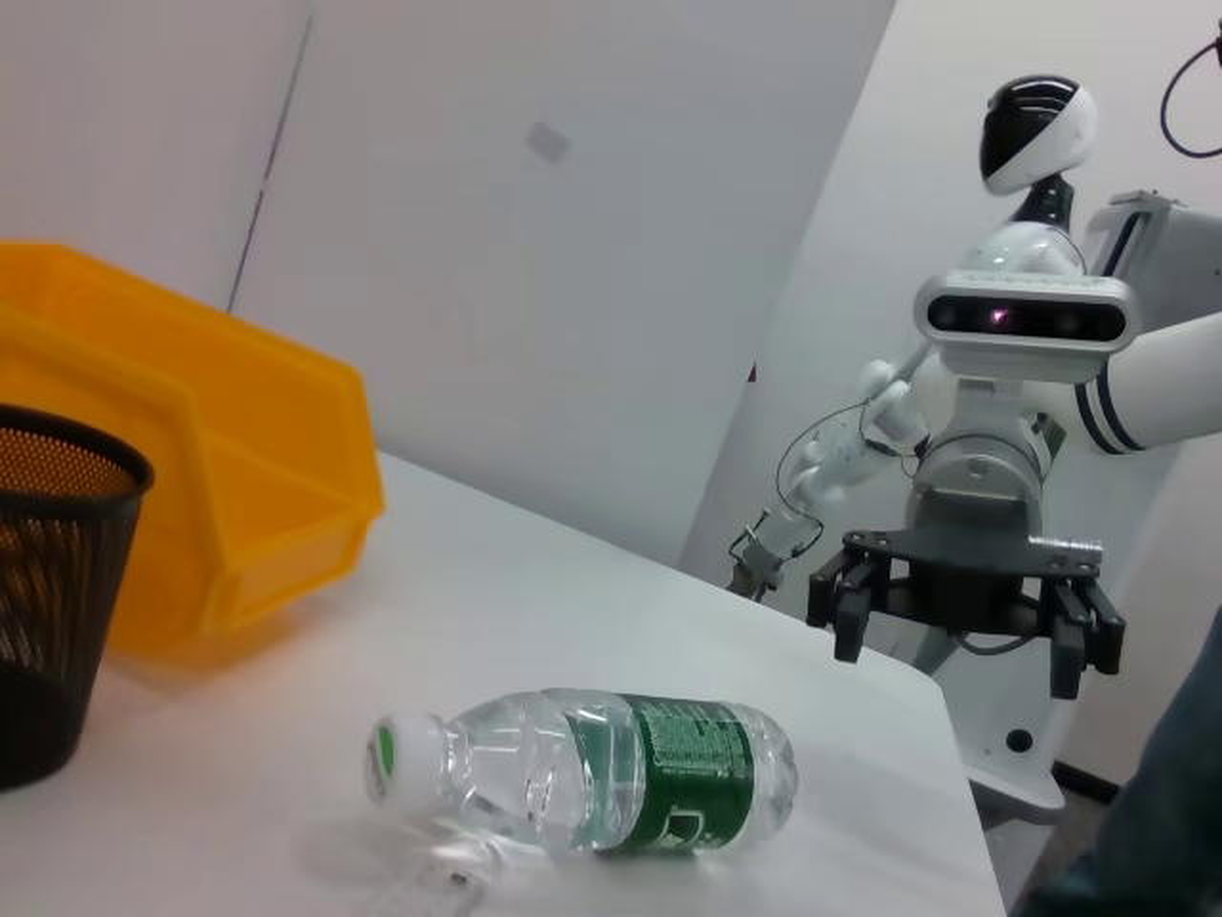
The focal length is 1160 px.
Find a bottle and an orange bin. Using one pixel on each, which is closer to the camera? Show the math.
Bottle: at (566, 768), depth ≈ 43.5 cm
Orange bin: at (249, 421), depth ≈ 59.1 cm
Comparison: 43.5 < 59.1
Closer: bottle
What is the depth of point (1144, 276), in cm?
197.7
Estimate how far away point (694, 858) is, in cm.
48.9
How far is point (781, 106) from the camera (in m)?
0.850
